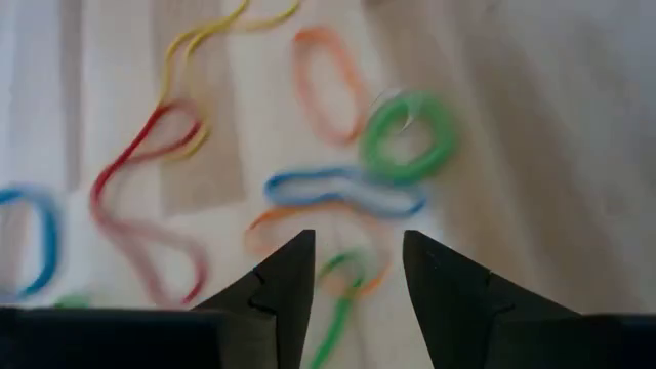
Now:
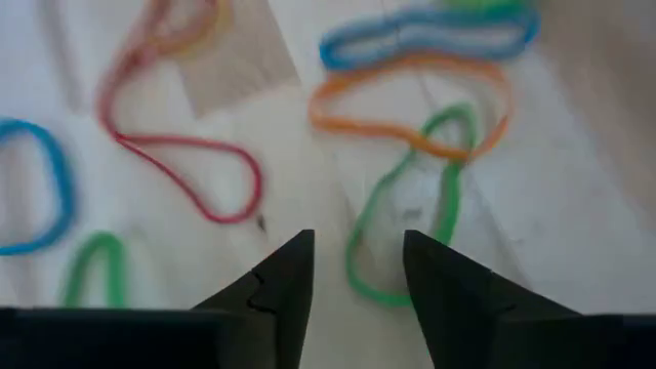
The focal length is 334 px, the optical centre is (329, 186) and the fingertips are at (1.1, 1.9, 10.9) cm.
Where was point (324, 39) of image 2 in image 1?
[272, 176]
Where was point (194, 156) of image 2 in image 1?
[155, 244]
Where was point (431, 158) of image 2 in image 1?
[328, 288]
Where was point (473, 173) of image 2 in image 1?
[356, 307]
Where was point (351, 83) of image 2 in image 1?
[283, 216]
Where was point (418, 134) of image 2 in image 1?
[324, 267]
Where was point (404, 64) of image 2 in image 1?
[325, 209]
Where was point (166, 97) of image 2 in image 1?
[145, 193]
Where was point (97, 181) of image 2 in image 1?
[78, 251]
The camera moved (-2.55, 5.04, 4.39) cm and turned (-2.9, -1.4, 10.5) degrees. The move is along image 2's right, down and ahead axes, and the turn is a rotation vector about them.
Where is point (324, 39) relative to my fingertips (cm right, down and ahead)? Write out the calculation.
In image 1: (272, 176)
Lens distortion: small
Without the rotation = (272, 176) rotated by (2.9, 1.4, -10.5) degrees = (278, 169)
Shift in y = 169 - 39 = 130 px
Pixels from centre = 169 - 186 = -17 px
Depth = (focal length × move down - pixels from centre × move ahead) / shift = (334 × 5.04 - (-17) × 4.39) / 130 = (1683.36 - (-74.63)) / 130 = 1757.99 / 130 = 13.5 cm
Right of the camera = (x - centre x) × depth / focal length = (324 - 329) × 13.5 / 334 = -0.2 cm
Down from the camera = (y - centre y) × depth / focal length = (39 - 186) × 13.5 / 334 = -5.9 cm
Offset = (right, down, depth) - fingertips = (-0.2, -5.9, 13.5) - (1.1, 1.9, 10.9) = (-1.3, -7.8, 2.6) cm
Between the fingers? no
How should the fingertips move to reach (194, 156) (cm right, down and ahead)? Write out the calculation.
In image 1: (155, 244)
Lens distortion: small
Without the rotation = (155, 244) rotated by (2.9, 1.4, -10.5) degrees = (178, 255)
Shift in y = 255 - 156 = 99 px
Pixels from centre = 255 - 186 = 69 px
Depth = (focal length × move down - pixels from centre × move ahead) / shift = (334 × 5.04 - 69 × 4.39) / 99 = (1683.36 - 302.91) / 99 = 1380.45 / 99 = 13.9 cm
Right of the camera = (x - centre x) × depth / focal length = (194 - 329) × 13.9 / 334 = -5.6 cm
Down from the camera = (y - centre y) × depth / focal length = (156 - 186) × 13.9 / 334 = -1.2 cm
Offset = (right, down, depth) - fingertips = (-5.6, -1.2, 13.9) - (1.1, 1.9, 10.9) = (-6.7, -3.1, 3.0) cm
Between the fingers? no
